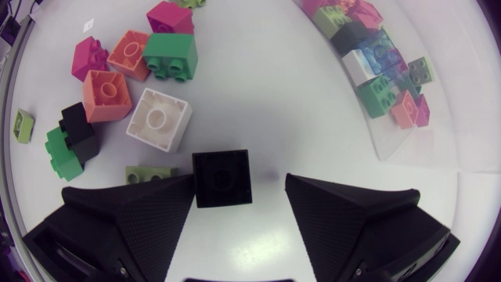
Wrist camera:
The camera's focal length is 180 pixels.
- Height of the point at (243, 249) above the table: 0.0 inches.
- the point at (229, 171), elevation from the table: 0.8 inches.
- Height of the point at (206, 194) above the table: 0.7 inches.
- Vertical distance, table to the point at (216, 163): 0.7 inches.
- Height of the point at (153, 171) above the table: 0.8 inches.
